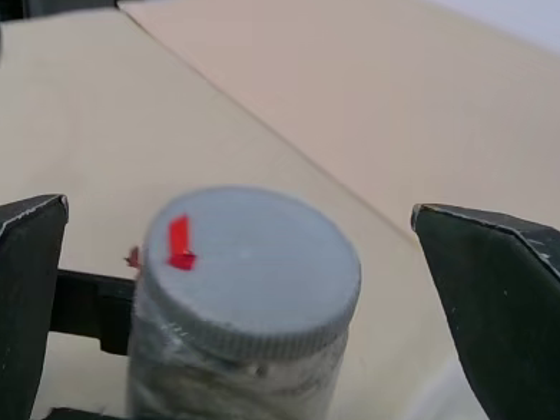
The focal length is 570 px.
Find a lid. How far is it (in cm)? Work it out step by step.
Position in the image: (251, 253)
Edges: (143, 273), (358, 273)
Apparent size = 358 - 143 = 215 px
Actual size ≈ 5.2 cm
Depth = focal length × actual size / apparent size = 570 × 5.2 / 215 = 13.8 cm
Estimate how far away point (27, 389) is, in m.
0.08
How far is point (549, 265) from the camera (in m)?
0.07
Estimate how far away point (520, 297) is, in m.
0.07
